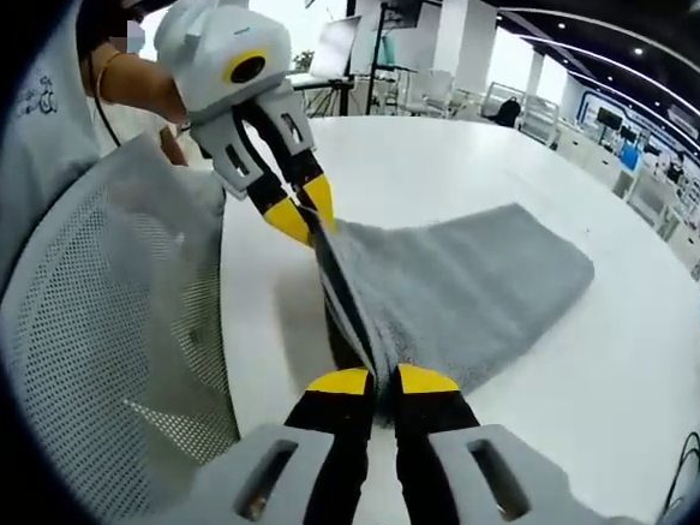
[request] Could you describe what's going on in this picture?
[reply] Two robot grippers with yellow-tipped fingers are handling a grey cloth on a white table. A grey mesh basket stands at the left, with a person partly visible behind it. The background is a bright, open room with desks, chairs and ceiling lights.
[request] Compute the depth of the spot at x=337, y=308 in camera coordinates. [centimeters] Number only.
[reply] 15.1
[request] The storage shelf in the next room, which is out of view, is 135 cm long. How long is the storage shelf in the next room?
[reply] The storage shelf in the next room is 135 cm long.
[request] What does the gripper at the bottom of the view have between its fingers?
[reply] The edge of a grey cloth
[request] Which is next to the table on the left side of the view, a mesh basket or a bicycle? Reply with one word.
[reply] Basket
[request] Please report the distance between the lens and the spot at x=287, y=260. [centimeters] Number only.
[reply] 26.3
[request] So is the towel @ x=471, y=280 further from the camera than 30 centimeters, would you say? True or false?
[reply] False
